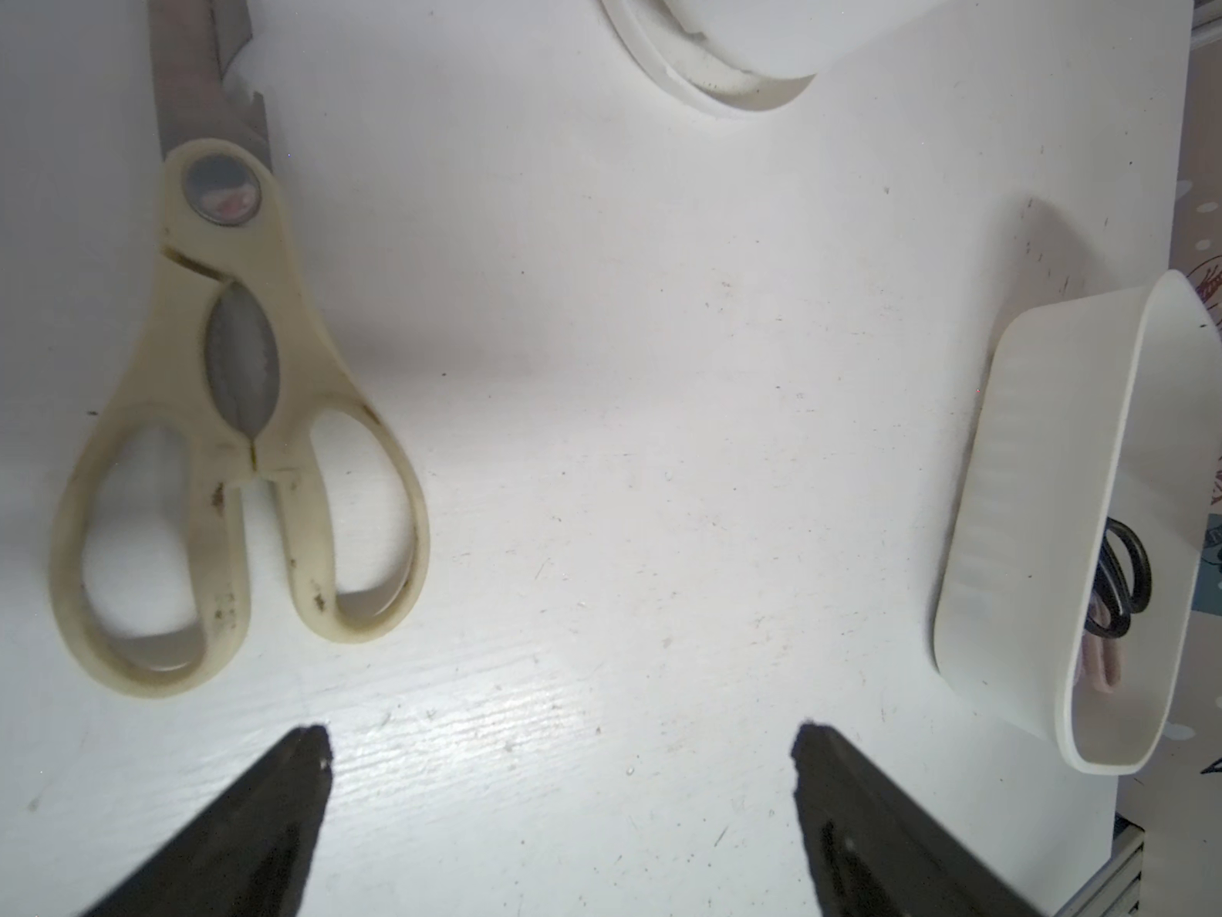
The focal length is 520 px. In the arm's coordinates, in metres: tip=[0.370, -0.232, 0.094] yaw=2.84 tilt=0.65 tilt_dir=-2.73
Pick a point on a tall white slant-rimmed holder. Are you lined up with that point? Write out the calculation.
Tall white slant-rimmed holder: pixel (1105, 394)
Going straight down, the gripper lands at: (441, 611)
Error right in the image ≈ 0.307 m
Error up in the image ≈ 0.065 m
Image right, in the arm's axes = (cos(yaw), sin(yaw)) = (cos(2.84), sin(2.84)) = (-0.955, 0.297)
Image up, in the arm's axes = (-sin(yaw), cos(yaw)) = (-0.297, -0.955)
Move = error right × image right + error up × image up = 0.307 × (-0.955, 0.297) + 0.065 × (-0.297, -0.955) = (-0.312, 0.029) m
Goal = tip + move = (0.370, -0.232) + (-0.312, 0.029) = (0.058, -0.203) m
Length of the move = √((-0.312)² + 0.029²) = 0.313 m
Lined up (within 0.02 m)? 0.313 ≥ 0.02, so no
